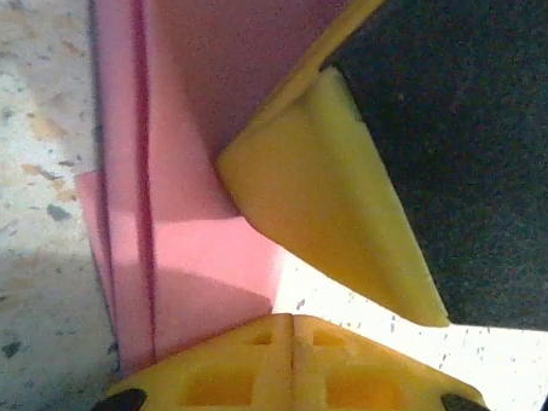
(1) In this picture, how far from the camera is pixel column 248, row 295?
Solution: Looks like 90 mm.
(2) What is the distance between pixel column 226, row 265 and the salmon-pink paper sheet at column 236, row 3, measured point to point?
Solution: Around 46 mm.
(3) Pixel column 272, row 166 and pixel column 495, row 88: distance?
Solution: Approximately 29 mm.
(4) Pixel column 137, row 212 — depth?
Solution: Estimated at 73 mm.
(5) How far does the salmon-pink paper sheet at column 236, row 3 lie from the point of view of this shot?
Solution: 79 mm or so.
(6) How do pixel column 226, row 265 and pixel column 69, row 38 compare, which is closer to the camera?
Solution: Pixel column 69, row 38 sits closer.
